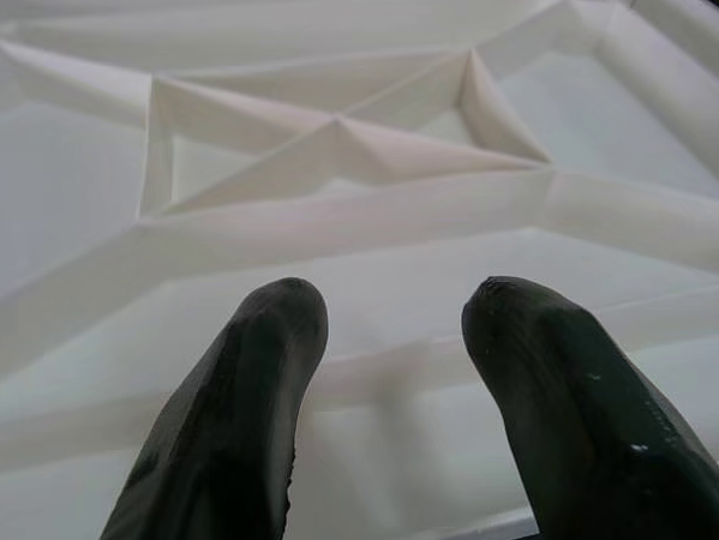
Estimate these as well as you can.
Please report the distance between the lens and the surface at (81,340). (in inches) 5.6 in
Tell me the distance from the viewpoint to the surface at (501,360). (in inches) 3.4 in
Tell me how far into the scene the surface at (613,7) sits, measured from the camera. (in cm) 25.5 cm
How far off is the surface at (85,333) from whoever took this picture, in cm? 14.3 cm
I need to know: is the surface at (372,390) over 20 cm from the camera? No
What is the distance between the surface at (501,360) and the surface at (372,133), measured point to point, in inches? 4.6 in
